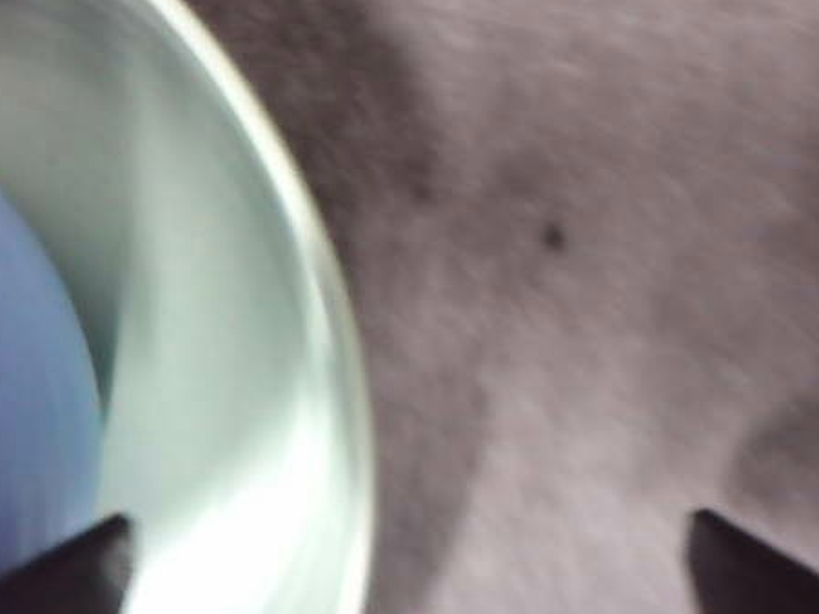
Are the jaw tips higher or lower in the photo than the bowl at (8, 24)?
lower
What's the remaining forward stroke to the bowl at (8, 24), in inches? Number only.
2.7
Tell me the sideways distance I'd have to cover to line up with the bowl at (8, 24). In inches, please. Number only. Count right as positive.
-3.1
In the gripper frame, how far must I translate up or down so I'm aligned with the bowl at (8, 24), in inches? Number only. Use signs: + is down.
-2.8
